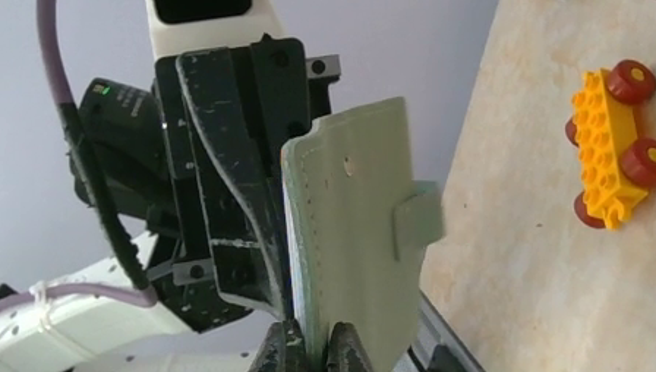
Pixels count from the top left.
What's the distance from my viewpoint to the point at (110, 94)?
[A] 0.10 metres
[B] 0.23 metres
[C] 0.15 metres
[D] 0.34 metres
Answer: [D]
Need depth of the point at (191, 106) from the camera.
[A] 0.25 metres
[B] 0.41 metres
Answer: [A]
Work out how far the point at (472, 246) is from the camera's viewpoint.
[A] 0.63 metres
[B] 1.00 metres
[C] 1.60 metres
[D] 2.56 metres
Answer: [A]
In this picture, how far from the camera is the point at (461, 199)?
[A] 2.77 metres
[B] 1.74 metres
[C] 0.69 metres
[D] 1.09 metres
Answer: [C]
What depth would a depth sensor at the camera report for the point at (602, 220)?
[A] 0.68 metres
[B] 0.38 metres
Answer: [B]
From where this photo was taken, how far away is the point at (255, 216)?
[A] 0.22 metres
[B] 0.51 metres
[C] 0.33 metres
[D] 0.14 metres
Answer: [A]
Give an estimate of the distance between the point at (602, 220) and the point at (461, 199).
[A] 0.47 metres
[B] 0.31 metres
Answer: [B]
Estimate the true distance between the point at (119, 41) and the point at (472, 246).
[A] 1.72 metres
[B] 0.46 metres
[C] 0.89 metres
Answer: [B]
